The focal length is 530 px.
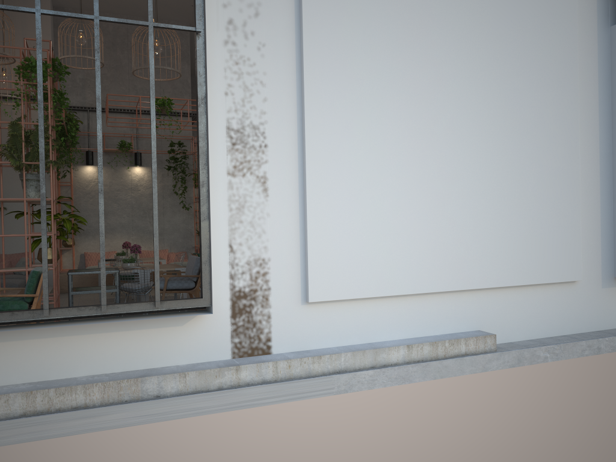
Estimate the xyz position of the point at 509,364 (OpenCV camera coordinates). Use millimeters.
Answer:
(2357, 1568, 6248)

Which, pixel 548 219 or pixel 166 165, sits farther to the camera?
pixel 166 165

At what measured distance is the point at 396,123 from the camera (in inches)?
236

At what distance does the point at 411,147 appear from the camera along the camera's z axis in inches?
239

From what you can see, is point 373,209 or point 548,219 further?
point 548,219

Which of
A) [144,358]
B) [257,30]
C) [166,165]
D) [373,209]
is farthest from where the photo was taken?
[166,165]

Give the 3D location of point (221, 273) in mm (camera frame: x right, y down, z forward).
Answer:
(-862, 423, 5324)

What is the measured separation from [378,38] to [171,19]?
10617mm

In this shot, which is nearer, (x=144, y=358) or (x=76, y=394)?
(x=76, y=394)

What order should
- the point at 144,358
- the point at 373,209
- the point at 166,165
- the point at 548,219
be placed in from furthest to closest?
1. the point at 166,165
2. the point at 548,219
3. the point at 373,209
4. the point at 144,358

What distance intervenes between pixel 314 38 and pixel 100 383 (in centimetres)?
397

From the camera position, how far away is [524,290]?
6.79 metres

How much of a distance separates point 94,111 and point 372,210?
10783mm

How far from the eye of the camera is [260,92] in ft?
18.0

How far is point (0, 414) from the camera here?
14.3 feet

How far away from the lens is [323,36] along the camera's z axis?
5662 mm

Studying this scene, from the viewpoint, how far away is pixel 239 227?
5394mm

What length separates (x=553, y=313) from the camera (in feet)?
22.9

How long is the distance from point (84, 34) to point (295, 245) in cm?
1146

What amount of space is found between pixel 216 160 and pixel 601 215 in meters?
5.34

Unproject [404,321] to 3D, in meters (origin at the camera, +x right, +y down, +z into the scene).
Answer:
(1.11, 1.04, 6.12)

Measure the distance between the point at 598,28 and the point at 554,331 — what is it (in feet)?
13.6

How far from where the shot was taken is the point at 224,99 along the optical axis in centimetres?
534
